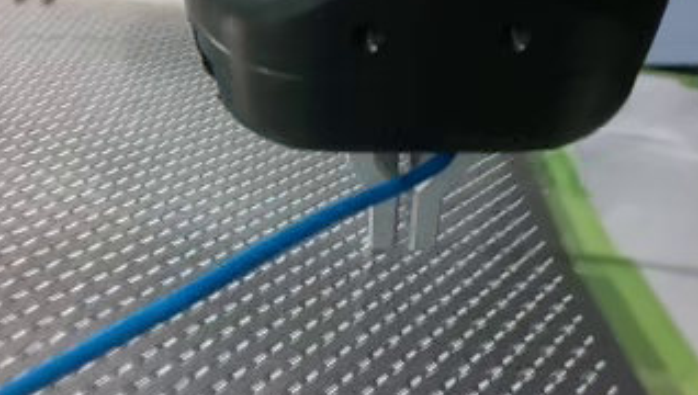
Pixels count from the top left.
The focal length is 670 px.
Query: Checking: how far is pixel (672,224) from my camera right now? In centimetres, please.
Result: 57.2 cm.
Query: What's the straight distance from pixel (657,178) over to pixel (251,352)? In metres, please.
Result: 0.453 m.
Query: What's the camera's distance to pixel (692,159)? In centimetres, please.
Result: 70.4 cm.
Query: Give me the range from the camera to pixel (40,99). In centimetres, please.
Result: 58.7 cm.
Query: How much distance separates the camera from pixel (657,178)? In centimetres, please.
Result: 64.3 cm.
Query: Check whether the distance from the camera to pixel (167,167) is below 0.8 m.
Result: Yes.
